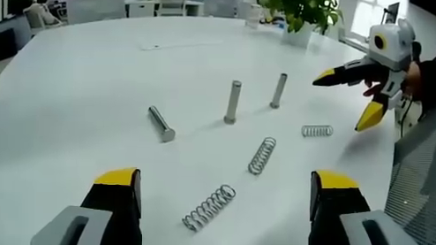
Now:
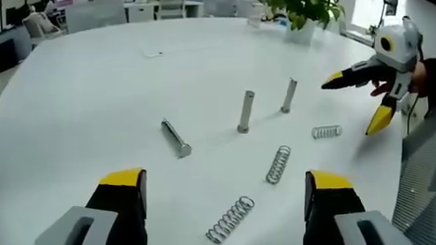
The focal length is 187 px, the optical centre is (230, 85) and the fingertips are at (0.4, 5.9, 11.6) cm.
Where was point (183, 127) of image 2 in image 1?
[171, 115]
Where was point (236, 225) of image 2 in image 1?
[215, 214]
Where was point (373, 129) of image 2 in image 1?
[363, 124]
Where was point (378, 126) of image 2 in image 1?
[368, 122]
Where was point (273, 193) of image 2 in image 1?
[255, 184]
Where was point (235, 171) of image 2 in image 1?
[218, 159]
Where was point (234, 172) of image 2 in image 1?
[217, 161]
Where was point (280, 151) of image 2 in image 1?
[265, 143]
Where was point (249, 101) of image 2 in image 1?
[236, 91]
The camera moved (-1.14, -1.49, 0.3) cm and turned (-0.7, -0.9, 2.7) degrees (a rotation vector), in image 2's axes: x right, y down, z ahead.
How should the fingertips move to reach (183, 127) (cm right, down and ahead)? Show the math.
Match in image 1: (171, 115)
Lens distortion: small
Without the rotation = (171, 115) rotated by (0.7, 0.9, -2.7) degrees = (176, 115)
Parallax in y = 115 - 127 = -12 px
Pixels from centre = 115 - 85 = 30 px
Depth = (focal length * move down - pixels from centre * move ahead) / parallax = (187 * (-1.49) - 30 * 0.3) / (-12) = (-278.63 - 9) / (-12) = -287.63 / (-12) = 24.0 cm
Right of the camera ~ -6.2 cm
Down from the camera ~ 5.6 cm
Offset = (right, down, depth) - fingertips = (-6.2, 5.6, 24.0) - (0.4, 5.9, 11.6) = (-6.6, -0.3, 12.4) cm
If I closed now, would that point be between the fingertips? no
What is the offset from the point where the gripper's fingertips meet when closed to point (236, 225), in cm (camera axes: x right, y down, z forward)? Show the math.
Match in image 1: (215, 214)
Lens distortion: too large to triangulate
Depth ~ 13.0 cm
Right of the camera ~ 0.5 cm
Down from the camera ~ 12.3 cm
Offset = (right, down, depth) - fingertips = (0.5, 12.3, 13.0) - (0.4, 5.9, 11.6) = (0.1, 6.4, 1.4) cm
If I closed now, would that point be between the fingertips? no
